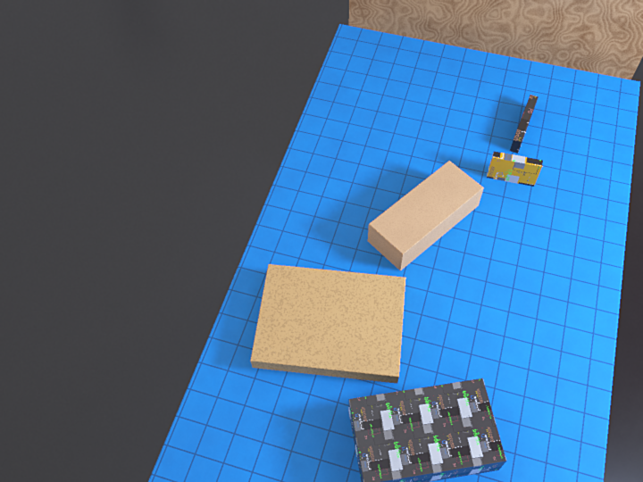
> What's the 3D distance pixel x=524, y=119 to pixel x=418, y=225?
About 30 cm.
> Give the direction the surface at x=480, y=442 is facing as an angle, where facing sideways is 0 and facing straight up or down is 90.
About 90 degrees.
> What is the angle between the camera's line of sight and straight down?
About 31 degrees.
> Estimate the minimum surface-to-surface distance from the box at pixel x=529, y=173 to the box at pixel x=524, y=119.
About 5 cm.
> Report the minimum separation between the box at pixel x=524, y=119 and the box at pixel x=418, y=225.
About 12 cm.
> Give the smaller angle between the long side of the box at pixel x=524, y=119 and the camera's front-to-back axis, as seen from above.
About 26 degrees.
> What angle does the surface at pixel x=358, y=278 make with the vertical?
About 90 degrees.
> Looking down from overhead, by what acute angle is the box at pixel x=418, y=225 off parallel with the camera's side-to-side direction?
About 42 degrees.
